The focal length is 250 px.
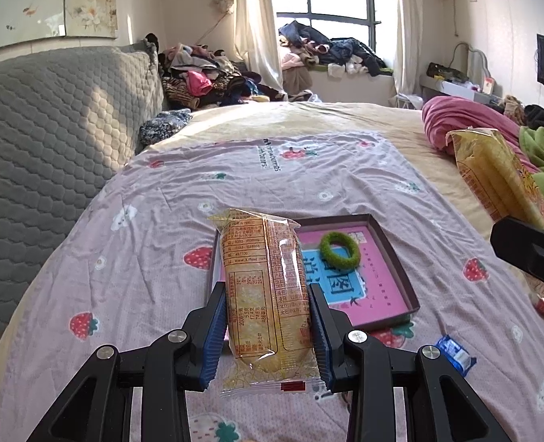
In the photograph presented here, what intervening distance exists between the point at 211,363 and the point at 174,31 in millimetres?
2823

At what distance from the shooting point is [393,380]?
0.061m

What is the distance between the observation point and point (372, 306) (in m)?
0.336

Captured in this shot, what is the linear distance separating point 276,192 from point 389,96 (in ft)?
9.080

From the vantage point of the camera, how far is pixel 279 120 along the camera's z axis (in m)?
1.131

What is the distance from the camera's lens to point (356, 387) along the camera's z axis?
60mm

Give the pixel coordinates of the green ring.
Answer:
(339, 250)

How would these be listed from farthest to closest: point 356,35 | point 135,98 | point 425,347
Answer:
point 356,35 → point 135,98 → point 425,347

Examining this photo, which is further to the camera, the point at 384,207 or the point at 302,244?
the point at 384,207

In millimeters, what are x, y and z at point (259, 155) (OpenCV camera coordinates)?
(-39, -202, 754)

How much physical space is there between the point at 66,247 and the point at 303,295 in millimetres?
593

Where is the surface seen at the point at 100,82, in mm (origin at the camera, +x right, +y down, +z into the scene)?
(-727, -594, 740)

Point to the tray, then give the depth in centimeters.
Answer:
(390,267), 38.2 centimeters

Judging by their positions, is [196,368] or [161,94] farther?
[161,94]

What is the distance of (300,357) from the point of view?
93mm

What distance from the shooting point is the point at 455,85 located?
1813 mm

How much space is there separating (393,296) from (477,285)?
18.3 centimetres

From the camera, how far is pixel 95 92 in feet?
2.321

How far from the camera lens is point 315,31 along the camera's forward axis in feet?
7.723
